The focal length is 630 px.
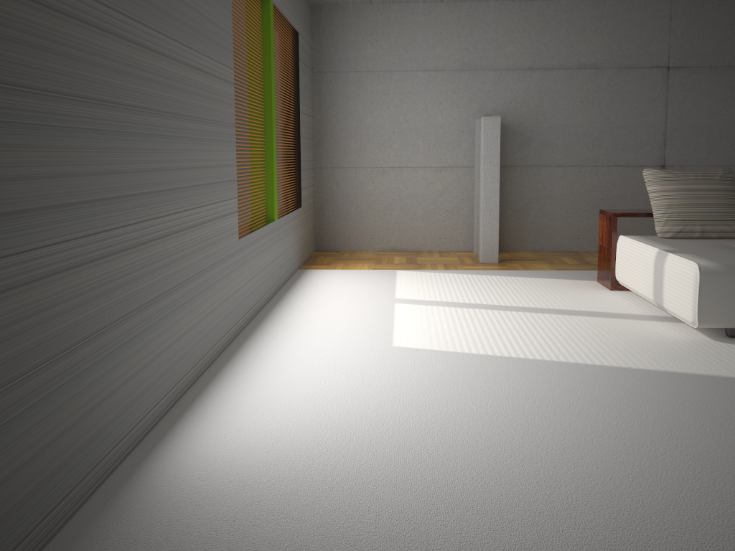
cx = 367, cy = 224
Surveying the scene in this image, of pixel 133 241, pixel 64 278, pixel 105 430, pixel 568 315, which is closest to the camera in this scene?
pixel 64 278

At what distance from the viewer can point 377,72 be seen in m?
8.08

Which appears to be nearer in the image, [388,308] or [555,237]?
[388,308]

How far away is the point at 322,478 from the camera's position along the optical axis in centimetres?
246

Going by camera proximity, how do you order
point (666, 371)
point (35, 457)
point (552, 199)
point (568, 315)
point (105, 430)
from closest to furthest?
point (35, 457), point (105, 430), point (666, 371), point (568, 315), point (552, 199)

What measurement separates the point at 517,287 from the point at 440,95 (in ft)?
10.1

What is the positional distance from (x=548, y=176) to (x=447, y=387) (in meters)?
5.25

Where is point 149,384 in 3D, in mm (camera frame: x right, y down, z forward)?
(-990, 728, 2884)

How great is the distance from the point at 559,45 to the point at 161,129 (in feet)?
20.4

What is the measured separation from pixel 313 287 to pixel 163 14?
3.43 meters

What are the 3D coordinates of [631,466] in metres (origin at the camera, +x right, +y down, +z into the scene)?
(1.06, 0.97, 2.54)

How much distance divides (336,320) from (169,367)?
6.08 ft

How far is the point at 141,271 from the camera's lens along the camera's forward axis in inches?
110

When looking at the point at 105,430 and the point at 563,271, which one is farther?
the point at 563,271

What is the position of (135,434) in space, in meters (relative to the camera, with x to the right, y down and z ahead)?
(-1.00, 0.90, 2.73)

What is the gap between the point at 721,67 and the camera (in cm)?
784

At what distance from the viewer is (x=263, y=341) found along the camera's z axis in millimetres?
4297

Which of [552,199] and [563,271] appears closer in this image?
[563,271]

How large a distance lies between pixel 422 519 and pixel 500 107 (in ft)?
21.4

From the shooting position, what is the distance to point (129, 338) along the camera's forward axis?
8.76 feet

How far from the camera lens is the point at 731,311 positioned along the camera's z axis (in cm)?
420

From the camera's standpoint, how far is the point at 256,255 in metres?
5.00

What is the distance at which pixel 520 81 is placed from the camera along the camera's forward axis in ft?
26.2
